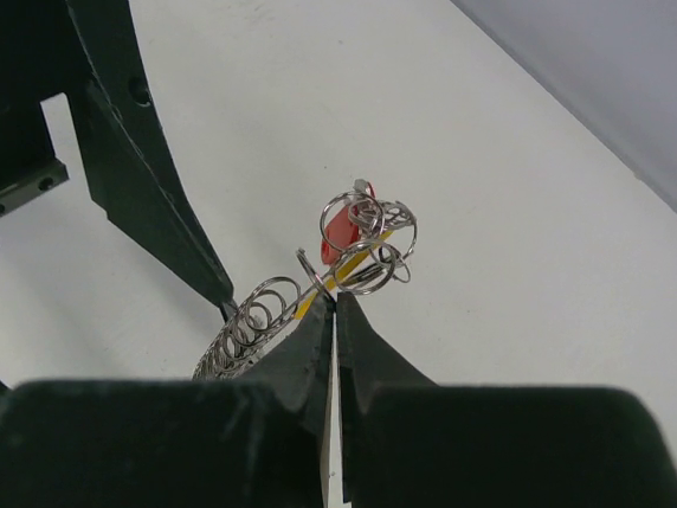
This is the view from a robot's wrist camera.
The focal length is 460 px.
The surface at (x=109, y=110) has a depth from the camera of 14.4 cm.
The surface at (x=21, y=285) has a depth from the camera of 35.8 cm.
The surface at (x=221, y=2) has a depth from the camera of 50.5 cm.
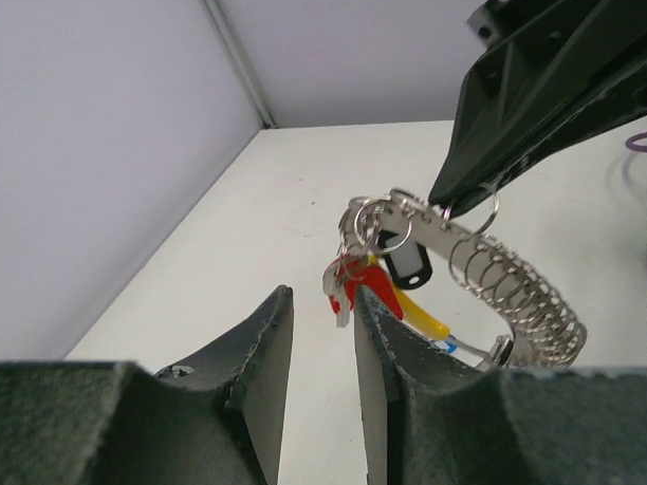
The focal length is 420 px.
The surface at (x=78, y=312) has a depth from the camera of 66.1 cm.
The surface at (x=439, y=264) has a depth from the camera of 50.4 cm.
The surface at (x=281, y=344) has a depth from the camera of 10.6 cm.
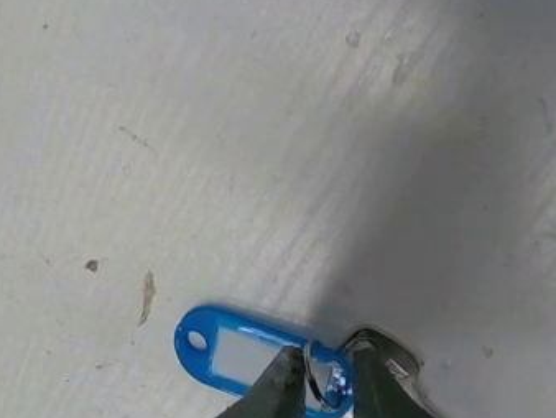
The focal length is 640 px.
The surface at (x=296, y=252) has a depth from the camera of 15.3 cm.
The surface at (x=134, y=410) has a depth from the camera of 17.8 cm.
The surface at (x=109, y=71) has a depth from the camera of 15.4 cm.
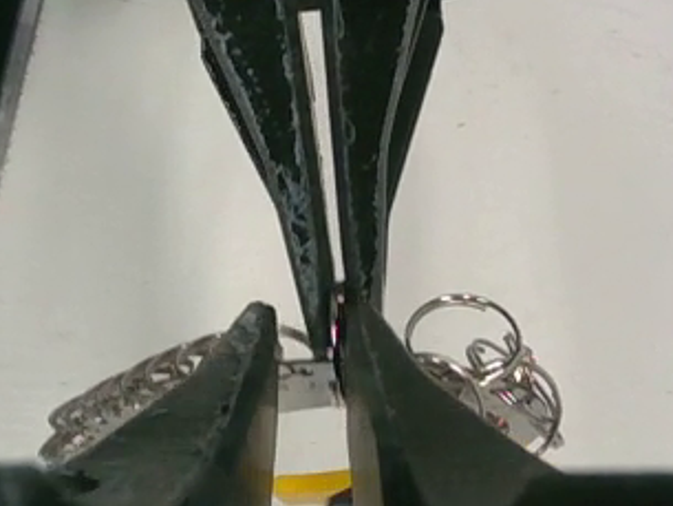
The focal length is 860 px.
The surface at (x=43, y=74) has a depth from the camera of 48.1 cm.
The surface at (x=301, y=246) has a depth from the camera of 15.0 cm.
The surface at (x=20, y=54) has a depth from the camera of 48.6 cm.
